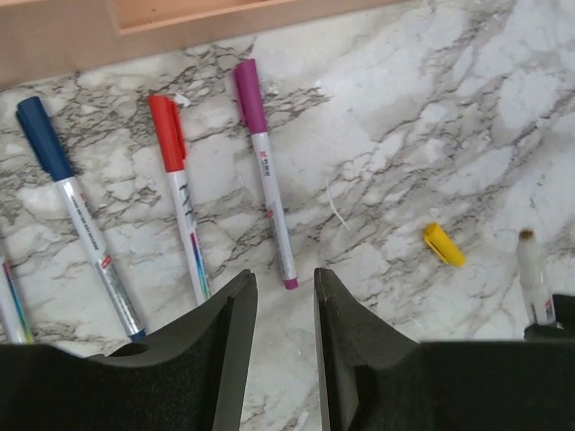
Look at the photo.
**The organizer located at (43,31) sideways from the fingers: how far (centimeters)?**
9.1 cm to the left

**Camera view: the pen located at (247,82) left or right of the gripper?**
Left

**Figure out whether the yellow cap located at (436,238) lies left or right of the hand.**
Right

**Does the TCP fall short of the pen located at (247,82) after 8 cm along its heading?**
Yes

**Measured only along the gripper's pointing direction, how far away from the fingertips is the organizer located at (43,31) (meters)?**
Approximately 0.071 m

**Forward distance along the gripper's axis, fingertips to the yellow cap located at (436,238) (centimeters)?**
Approximately 9.2 cm

